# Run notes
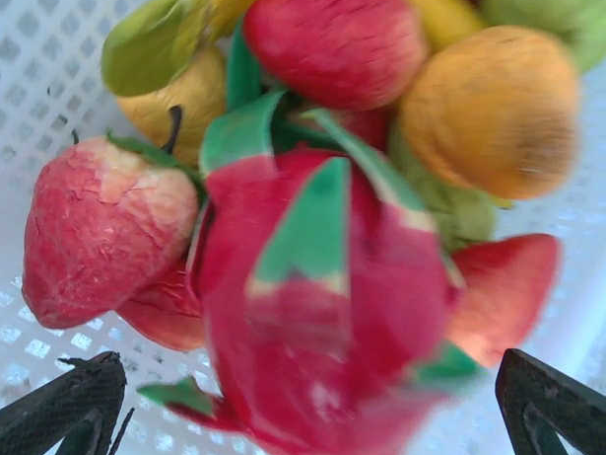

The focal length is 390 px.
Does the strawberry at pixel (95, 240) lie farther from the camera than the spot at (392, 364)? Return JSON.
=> {"answer": true}
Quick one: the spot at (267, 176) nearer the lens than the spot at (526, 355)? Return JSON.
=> {"answer": false}
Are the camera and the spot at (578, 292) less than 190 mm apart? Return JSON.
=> {"answer": false}
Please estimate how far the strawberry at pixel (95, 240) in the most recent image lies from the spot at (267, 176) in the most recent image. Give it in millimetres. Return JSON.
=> {"answer_mm": 60}
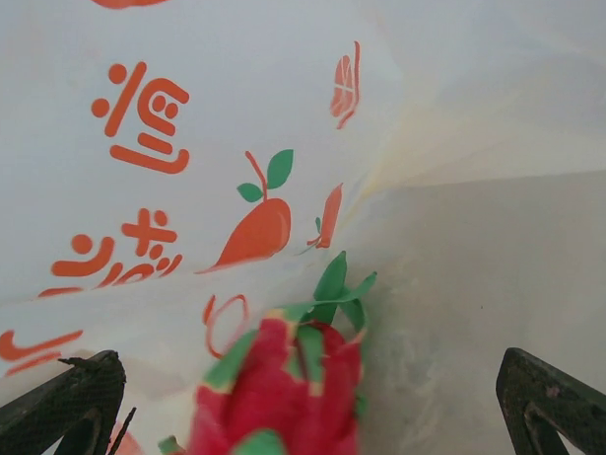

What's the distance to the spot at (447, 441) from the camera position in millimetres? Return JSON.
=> {"answer_mm": 213}
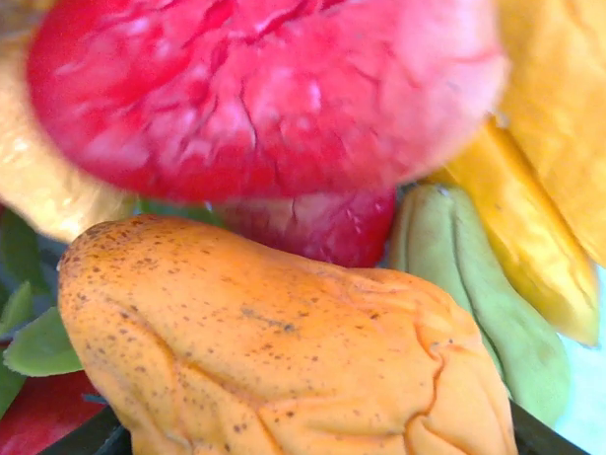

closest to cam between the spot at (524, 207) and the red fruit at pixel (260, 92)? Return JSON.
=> {"answer": "red fruit at pixel (260, 92)"}
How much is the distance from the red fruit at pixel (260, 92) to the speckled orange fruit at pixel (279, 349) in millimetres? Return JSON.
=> {"answer_mm": 43}
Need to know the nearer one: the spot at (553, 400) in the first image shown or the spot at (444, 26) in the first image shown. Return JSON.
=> {"answer": "spot at (553, 400) in the first image shown"}
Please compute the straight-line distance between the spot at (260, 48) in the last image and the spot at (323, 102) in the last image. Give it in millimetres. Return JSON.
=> {"answer_mm": 14}
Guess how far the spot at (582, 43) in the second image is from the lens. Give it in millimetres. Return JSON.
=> {"answer_mm": 287}
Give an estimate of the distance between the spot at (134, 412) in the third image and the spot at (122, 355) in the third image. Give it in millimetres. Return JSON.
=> {"answer_mm": 9}
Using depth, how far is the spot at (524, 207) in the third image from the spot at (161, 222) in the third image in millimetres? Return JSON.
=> {"answer_mm": 100}
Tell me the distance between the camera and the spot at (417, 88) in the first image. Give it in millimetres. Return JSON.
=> {"answer_mm": 153}
